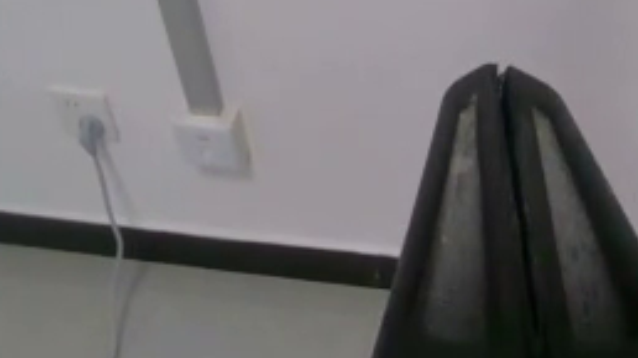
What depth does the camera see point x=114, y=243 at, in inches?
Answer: 38.6 in.
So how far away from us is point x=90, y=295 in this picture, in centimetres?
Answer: 97.6 cm.
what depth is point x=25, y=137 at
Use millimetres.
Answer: 890 mm.
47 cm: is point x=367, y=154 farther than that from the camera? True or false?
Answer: True.
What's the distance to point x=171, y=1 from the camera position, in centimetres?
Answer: 71.0 cm.
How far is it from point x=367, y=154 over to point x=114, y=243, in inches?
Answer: 13.6 in.
